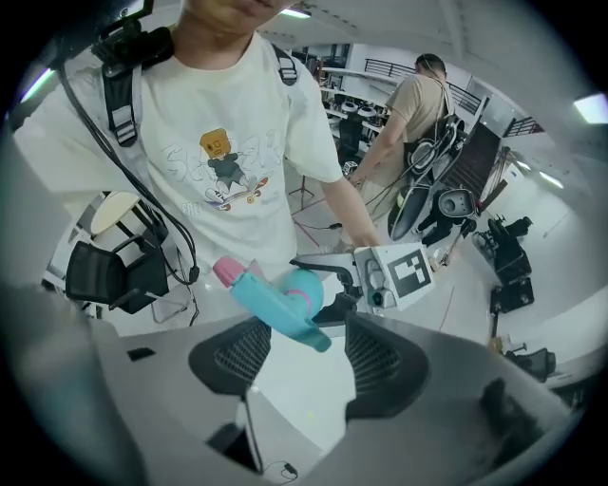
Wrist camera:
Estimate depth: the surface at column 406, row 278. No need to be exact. 163 mm.
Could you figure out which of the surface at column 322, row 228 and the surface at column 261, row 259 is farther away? The surface at column 322, row 228.
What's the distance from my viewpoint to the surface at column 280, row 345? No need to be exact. 512 mm.
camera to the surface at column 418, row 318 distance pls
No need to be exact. 1369 mm.
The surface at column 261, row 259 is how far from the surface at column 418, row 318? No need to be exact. 1976 mm.
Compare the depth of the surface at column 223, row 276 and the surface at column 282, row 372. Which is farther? The surface at column 282, row 372.
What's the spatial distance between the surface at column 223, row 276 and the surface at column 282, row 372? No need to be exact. 629 mm.
